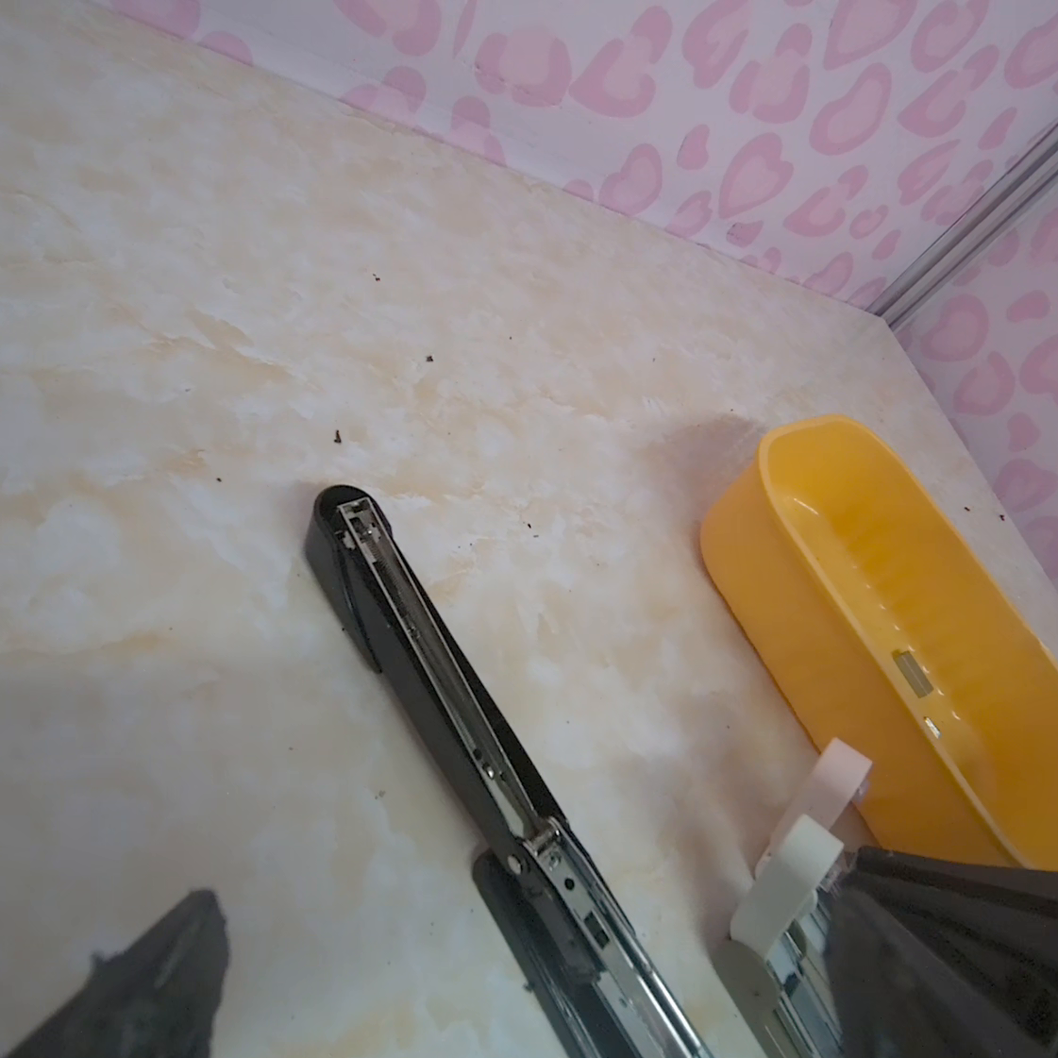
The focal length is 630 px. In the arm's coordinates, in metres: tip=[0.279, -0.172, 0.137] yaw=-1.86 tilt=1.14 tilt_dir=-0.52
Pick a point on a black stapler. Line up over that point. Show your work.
Black stapler: pixel (422, 647)
Spot straight below the gripper: (310, 993)
Gap right in the image: about 0.015 m
Gap up in the image: about 0.097 m
Image right, in the arm's axes = (cos(yaw), sin(yaw)) = (cos(-1.86), sin(-1.86)) = (-0.285, -0.958)
Image up, in the arm's axes = (-sin(yaw), cos(yaw)) = (0.958, -0.285)
Move = gap right * image right + gap up * image up = 0.015 * (-0.285, -0.958) + 0.097 * (0.958, -0.285) = (0.089, -0.042) m
Goal = tip + move = (0.279, -0.172) + (0.089, -0.042) = (0.368, -0.214) m
Distance to move = sqrt(0.089^2 + (-0.042)^2) = 0.098 m
Lined up before moving (within 0.02 m)? 0.098 >= 0.02, so no
